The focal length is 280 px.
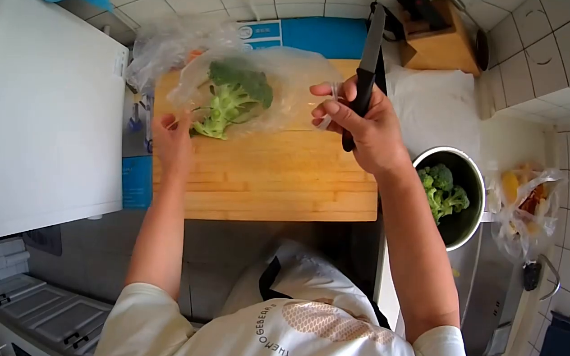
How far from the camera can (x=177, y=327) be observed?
27.0cm

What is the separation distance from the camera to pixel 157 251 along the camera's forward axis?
14.47 inches

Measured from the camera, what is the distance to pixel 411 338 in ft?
0.995

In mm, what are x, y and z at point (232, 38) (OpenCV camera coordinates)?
(-92, -263, 467)

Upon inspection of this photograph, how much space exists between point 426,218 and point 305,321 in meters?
0.177

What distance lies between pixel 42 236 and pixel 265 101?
6.840 ft

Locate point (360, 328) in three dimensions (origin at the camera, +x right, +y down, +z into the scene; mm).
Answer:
(90, 169, 275)

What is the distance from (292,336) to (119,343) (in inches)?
7.31

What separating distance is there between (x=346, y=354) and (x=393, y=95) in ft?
1.647

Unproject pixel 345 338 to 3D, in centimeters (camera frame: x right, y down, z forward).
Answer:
(6.9, 16.7, 25.5)

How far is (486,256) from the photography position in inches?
25.85

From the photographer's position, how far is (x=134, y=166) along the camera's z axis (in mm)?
554

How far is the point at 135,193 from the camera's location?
0.557 metres

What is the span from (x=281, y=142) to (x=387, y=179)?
0.260 meters

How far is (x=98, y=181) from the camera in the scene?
1.391 ft

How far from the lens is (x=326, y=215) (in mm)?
499

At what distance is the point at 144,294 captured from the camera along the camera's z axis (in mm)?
302

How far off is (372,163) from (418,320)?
0.690 ft
